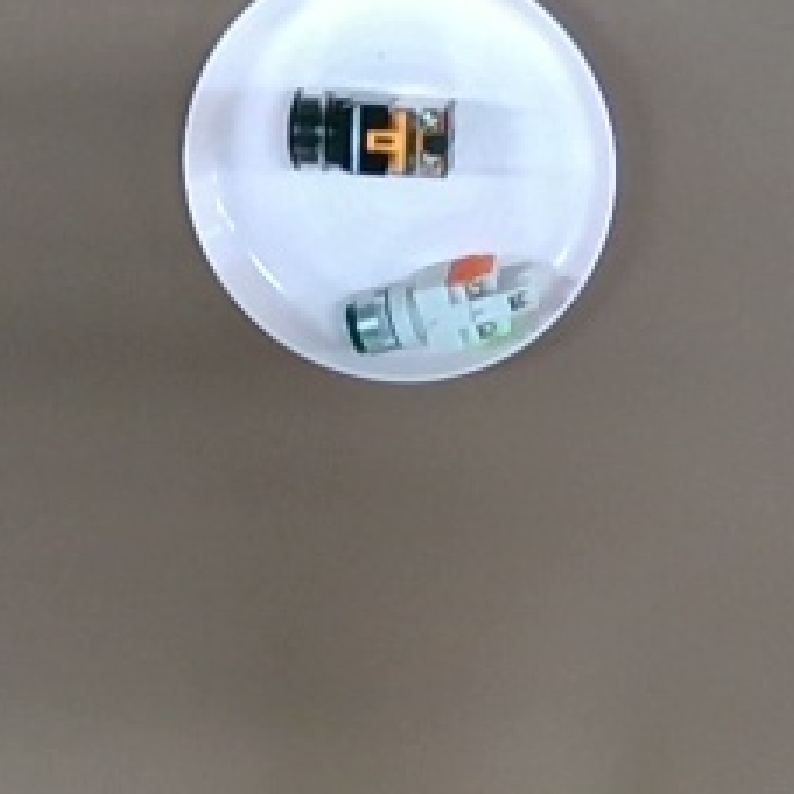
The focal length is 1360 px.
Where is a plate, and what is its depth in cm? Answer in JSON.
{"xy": [410, 26], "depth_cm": 56.6}
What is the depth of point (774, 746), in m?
0.675
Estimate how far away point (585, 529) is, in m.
0.643
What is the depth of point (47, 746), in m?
0.714
